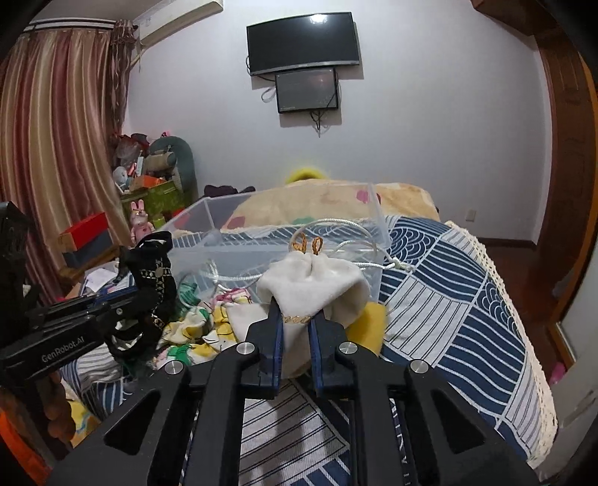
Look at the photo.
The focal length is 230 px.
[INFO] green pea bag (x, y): not visible
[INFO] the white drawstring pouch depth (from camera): 11.5 centimetres
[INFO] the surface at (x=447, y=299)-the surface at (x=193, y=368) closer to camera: the surface at (x=193, y=368)
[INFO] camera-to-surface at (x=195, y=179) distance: 172.3 centimetres
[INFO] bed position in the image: (x=449, y=284)
